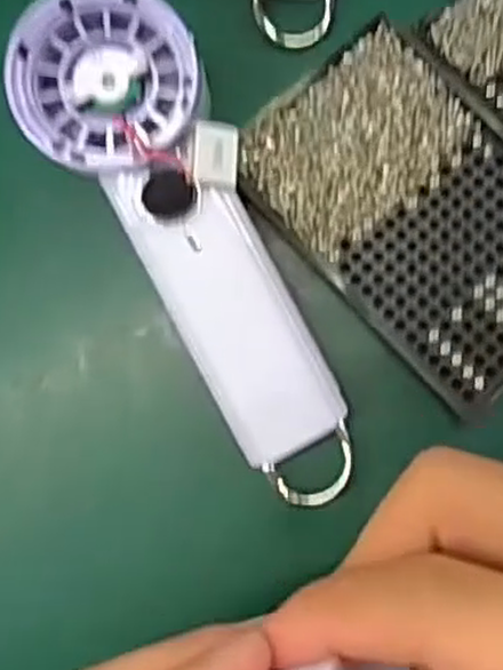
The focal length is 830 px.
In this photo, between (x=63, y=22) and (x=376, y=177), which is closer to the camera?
(x=63, y=22)

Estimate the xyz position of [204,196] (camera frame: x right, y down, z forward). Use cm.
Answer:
(-1.7, -5.0, 29.3)

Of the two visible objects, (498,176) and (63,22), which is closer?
(63,22)

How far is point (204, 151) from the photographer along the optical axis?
0.938 feet

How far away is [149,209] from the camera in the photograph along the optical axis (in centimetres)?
29.6

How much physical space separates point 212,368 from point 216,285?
0.100 ft

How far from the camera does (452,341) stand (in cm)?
31.4

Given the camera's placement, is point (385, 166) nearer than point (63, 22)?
No

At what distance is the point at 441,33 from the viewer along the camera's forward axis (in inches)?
12.16

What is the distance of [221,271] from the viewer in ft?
0.986

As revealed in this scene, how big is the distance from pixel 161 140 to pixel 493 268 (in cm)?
13.4

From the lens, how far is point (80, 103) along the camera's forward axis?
289 mm

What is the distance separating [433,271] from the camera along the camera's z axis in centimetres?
31.6

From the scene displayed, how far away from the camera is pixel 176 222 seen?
0.974 feet

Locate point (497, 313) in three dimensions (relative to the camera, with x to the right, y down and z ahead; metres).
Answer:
(0.094, -0.008, 0.312)

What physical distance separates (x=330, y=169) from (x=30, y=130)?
0.109 metres

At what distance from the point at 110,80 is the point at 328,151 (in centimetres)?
8.5

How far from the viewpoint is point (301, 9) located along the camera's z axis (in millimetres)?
326

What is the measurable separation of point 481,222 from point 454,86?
0.178ft

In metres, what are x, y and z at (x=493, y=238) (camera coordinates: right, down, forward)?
(0.093, -0.037, 0.312)

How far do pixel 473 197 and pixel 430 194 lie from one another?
17 millimetres
